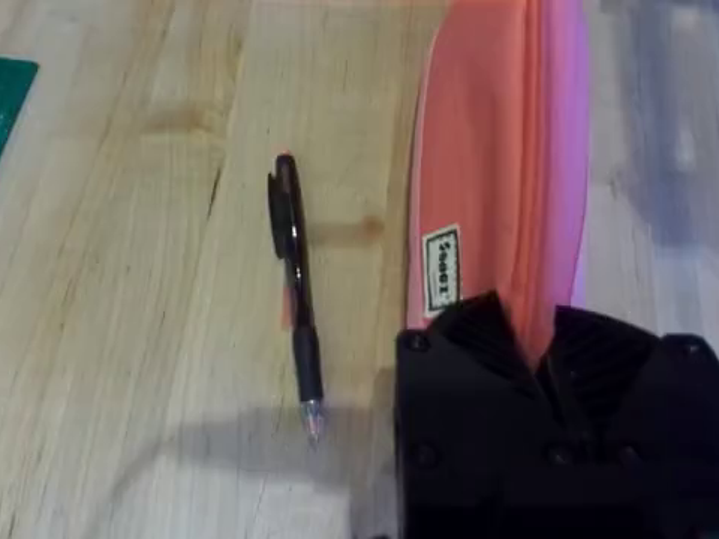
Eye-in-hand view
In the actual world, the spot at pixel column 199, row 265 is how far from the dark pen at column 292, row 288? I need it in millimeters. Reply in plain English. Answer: Approximately 49mm.
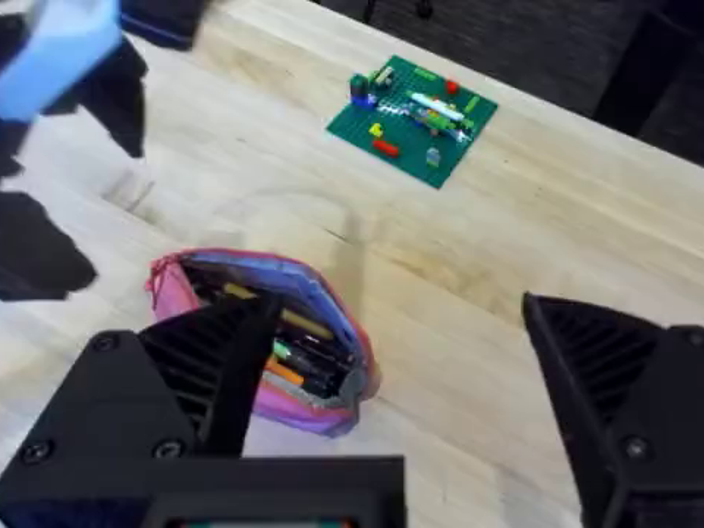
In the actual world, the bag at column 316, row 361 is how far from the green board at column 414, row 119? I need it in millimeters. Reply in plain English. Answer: Approximately 338mm.
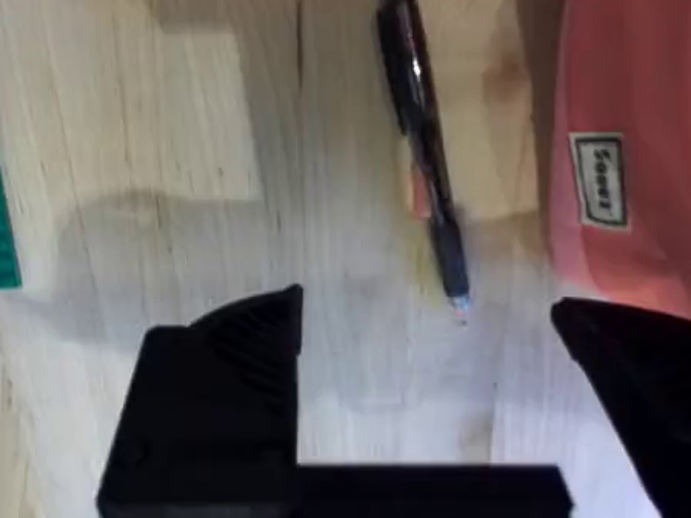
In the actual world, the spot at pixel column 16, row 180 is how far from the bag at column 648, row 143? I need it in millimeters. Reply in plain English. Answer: Approximately 225mm.
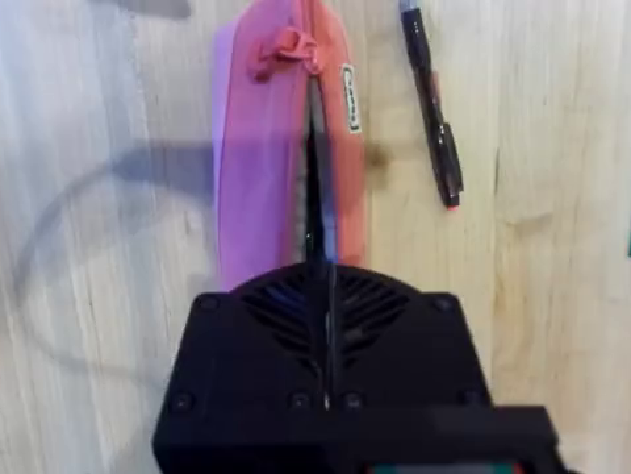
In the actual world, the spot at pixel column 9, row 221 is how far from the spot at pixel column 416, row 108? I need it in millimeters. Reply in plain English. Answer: Approximately 258mm.
